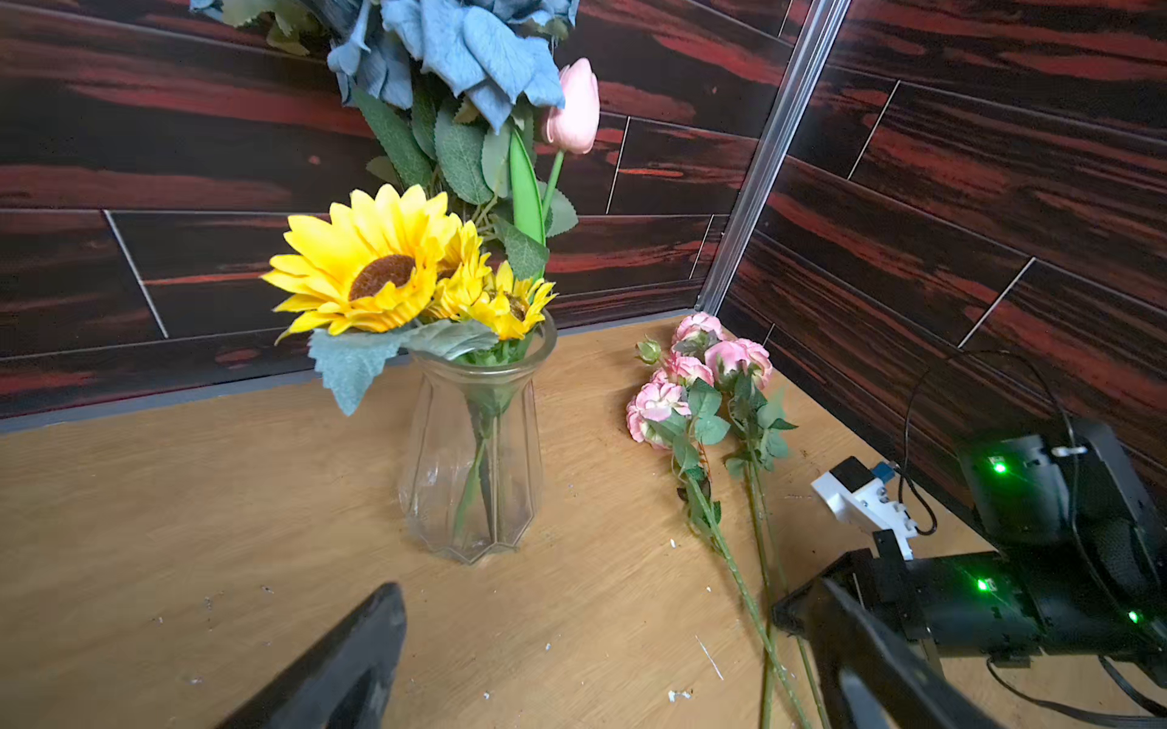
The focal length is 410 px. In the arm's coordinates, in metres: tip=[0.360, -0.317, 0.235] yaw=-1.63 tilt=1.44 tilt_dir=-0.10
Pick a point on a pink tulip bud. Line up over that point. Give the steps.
Pink tulip bud: at (573, 123)
Where the gripper would land: below the image
Offset right in the image ≈ -0.029 m
Offset up in the image ≈ 0.215 m
Image right, in the arm's axes = (cos(yaw), sin(yaw)) = (cos(-1.63), sin(-1.63)) = (-0.059, -0.998)
Image up, in the arm's axes = (-sin(yaw), cos(yaw)) = (0.998, -0.059)
Move = offset right × image right + offset up × image up = -0.029 × (-0.059, -0.998) + 0.215 × (0.998, -0.059) = (0.216, 0.016) m
New position = tip + move = (0.360, -0.317) + (0.216, 0.016) = (0.576, -0.301) m
Distance to move = √(0.216² + 0.016²) = 0.217 m
Already lined up (within 0.02 m)? 0.217 ≥ 0.02, so no
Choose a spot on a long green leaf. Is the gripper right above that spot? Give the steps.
Long green leaf: at (386, 125)
Where the gripper would land: below the image
Offset right in the image ≈ -0.123 m
Offset up in the image ≈ 0.192 m
Image right, in the arm's axes = (cos(yaw), sin(yaw)) = (cos(-1.63), sin(-1.63)) = (-0.059, -0.998)
Image up, in the arm's axes = (-sin(yaw), cos(yaw)) = (0.998, -0.059)
Move = offset right × image right + offset up × image up = -0.123 × (-0.059, -0.998) + 0.192 × (0.998, -0.059) = (0.199, 0.111) m
New position = tip + move = (0.360, -0.317) + (0.199, 0.111) = (0.559, -0.206) m
Distance to move = √(0.199² + 0.111²) = 0.228 m
Lined up (within 0.02 m)? 0.228 ≥ 0.02, so no
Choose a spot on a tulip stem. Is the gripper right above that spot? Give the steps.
Tulip stem: at (557, 165)
Where the gripper would land: below the image
Offset right in the image ≈ -0.034 m
Offset up in the image ≈ 0.221 m
Image right, in the arm's axes = (cos(yaw), sin(yaw)) = (cos(-1.63), sin(-1.63)) = (-0.059, -0.998)
Image up, in the arm's axes = (-sin(yaw), cos(yaw)) = (0.998, -0.059)
Move = offset right × image right + offset up × image up = -0.034 × (-0.059, -0.998) + 0.221 × (0.998, -0.059) = (0.223, 0.021) m
New position = tip + move = (0.360, -0.317) + (0.223, 0.021) = (0.583, -0.296) m
Distance to move = √(0.223² + 0.021²) = 0.224 m
Lined up (within 0.02 m)? 0.224 ≥ 0.02, so no
